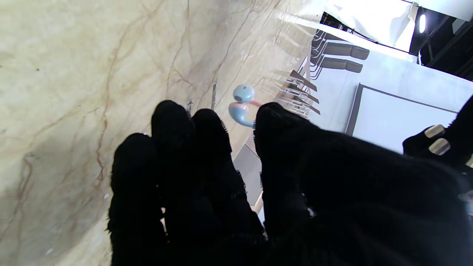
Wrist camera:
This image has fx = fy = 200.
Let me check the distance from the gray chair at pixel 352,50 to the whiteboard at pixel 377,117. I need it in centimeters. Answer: Just about 44.4 cm.
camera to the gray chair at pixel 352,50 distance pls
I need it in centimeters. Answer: 107.4 cm or so.
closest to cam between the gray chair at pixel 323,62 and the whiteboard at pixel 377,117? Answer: The whiteboard is closer to the camera.
